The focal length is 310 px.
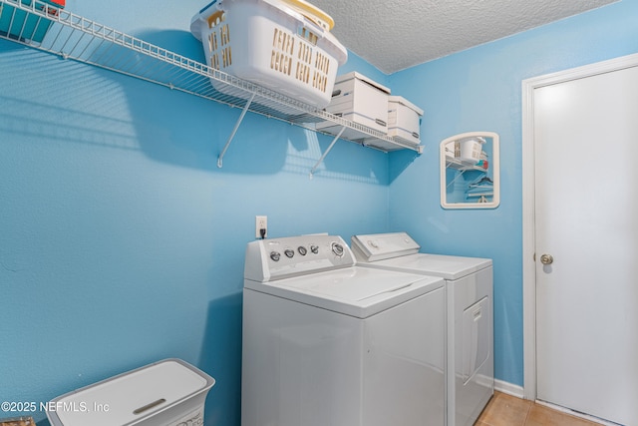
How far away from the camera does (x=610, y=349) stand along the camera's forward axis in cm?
185

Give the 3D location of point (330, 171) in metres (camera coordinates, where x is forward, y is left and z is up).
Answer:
(2.22, -0.08, 0.30)

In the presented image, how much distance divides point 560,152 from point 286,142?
1786mm

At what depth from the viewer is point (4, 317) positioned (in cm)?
99

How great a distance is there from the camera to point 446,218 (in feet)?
8.11

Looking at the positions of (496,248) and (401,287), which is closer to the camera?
(401,287)

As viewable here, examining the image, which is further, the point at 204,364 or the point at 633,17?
the point at 633,17

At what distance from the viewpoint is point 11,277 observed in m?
1.01

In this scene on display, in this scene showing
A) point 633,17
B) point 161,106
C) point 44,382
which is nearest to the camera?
point 44,382

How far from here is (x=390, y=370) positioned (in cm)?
119

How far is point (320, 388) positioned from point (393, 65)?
8.17 ft

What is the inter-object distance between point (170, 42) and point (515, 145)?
222 cm

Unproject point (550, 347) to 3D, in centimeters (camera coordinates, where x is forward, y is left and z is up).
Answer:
(205, -153, -89)

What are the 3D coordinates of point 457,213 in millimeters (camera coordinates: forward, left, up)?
(2424, -1082, 0)

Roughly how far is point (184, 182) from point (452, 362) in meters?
1.59

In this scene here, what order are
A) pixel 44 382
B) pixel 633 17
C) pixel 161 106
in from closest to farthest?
pixel 44 382 < pixel 161 106 < pixel 633 17

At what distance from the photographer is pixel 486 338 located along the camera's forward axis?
80.2 inches

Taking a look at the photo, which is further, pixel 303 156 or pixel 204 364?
pixel 303 156

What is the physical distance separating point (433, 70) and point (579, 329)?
212 cm

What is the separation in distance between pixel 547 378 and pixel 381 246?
1.39 metres

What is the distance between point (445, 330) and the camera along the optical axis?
5.15 ft

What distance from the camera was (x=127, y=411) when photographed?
3.38 feet

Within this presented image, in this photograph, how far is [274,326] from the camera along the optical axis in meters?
1.37
